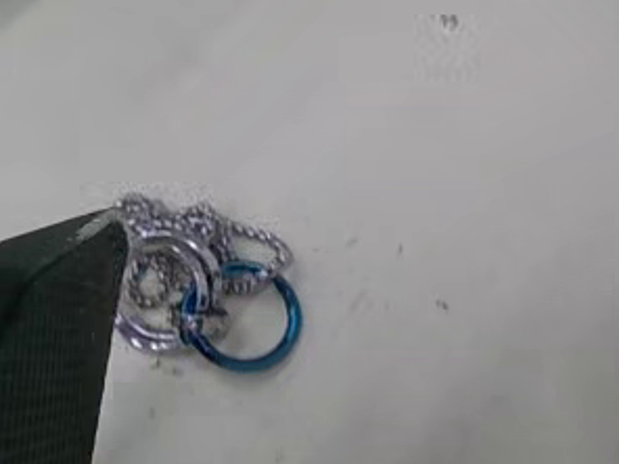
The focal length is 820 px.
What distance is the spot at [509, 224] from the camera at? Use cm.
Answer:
Approx. 14.6 cm
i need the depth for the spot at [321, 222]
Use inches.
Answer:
Approx. 6.0 in
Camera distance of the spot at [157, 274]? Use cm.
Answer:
Approx. 14.9 cm
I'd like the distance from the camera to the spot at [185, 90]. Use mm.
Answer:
Approx. 175 mm
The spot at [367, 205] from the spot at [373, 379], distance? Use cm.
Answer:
Approx. 3.3 cm
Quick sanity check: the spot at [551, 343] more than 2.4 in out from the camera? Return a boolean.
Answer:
True
